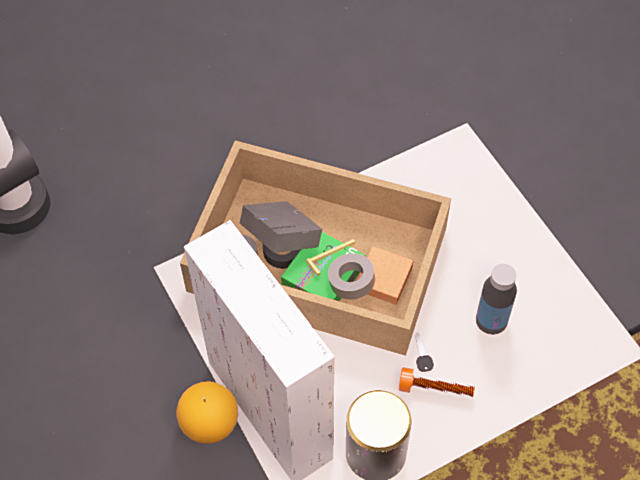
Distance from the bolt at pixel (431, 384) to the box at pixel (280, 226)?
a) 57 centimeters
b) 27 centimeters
b) 27 centimeters
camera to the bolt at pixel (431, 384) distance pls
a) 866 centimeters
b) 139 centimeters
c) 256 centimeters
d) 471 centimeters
b) 139 centimeters
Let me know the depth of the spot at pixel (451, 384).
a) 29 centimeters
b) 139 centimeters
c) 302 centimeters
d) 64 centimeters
b) 139 centimeters
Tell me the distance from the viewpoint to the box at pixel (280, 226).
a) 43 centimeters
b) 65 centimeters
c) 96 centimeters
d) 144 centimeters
d) 144 centimeters
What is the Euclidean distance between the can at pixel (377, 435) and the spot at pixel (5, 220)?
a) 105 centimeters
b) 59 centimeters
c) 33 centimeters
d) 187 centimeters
b) 59 centimeters
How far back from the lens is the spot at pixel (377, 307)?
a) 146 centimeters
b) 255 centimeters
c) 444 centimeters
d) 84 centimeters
a) 146 centimeters
